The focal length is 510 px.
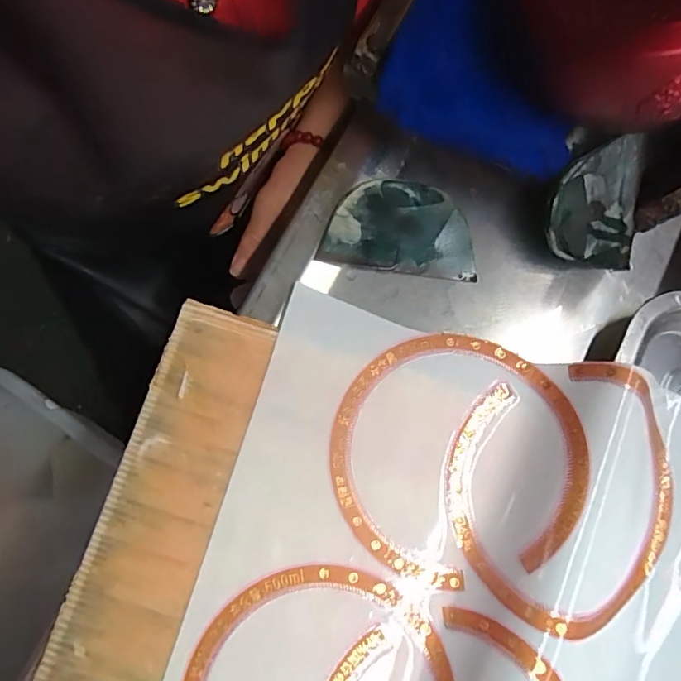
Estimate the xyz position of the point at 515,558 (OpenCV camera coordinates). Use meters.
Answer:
(0.091, 0.114, 0.267)

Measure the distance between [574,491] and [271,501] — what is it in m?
0.16

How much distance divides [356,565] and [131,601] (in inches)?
4.76

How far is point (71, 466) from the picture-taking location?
93.9 cm

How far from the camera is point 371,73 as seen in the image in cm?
31.1

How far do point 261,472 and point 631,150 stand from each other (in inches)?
10.83

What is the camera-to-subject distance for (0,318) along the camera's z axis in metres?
0.91

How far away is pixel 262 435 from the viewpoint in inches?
11.37

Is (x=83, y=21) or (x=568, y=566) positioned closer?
(x=83, y=21)

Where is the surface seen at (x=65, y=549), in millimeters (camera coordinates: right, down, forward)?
(-460, 350, 854)

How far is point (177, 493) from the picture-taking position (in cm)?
28.1

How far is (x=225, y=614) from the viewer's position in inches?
10.58

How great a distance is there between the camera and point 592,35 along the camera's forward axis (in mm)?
252

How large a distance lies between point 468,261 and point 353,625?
0.22 metres

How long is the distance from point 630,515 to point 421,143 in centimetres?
26.0

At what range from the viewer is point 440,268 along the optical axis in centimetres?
31.8

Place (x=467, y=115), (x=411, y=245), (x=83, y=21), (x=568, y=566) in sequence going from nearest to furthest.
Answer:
(x=83, y=21) → (x=568, y=566) → (x=467, y=115) → (x=411, y=245)

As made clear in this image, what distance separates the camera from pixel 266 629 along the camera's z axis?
27.3 cm

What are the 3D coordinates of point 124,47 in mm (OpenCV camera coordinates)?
(-79, -108, 188)

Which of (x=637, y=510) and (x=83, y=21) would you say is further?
(x=637, y=510)

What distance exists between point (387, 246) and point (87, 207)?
0.559 feet

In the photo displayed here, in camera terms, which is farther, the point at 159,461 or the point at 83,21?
the point at 159,461

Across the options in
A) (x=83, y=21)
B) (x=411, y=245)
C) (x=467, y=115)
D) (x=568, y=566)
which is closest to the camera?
(x=83, y=21)
